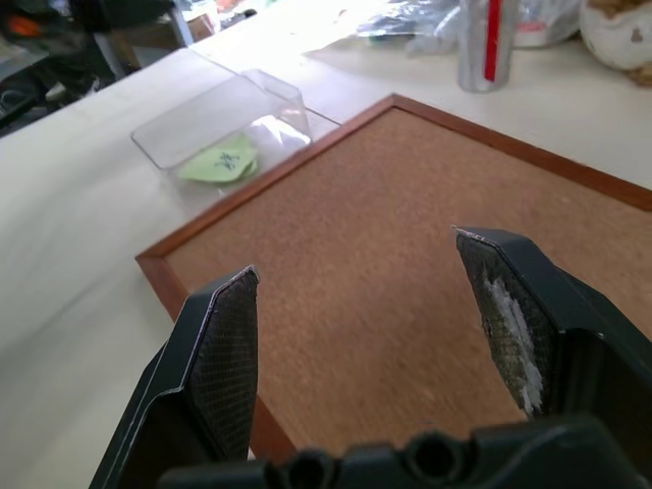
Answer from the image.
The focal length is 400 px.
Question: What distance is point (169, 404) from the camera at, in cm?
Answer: 6.0

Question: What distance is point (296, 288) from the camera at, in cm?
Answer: 27.0

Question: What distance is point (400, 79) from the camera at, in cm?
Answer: 45.6

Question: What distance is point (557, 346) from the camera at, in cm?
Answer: 6.0

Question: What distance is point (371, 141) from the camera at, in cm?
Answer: 36.9

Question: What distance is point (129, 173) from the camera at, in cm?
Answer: 42.5

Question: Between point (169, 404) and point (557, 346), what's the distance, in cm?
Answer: 5.9

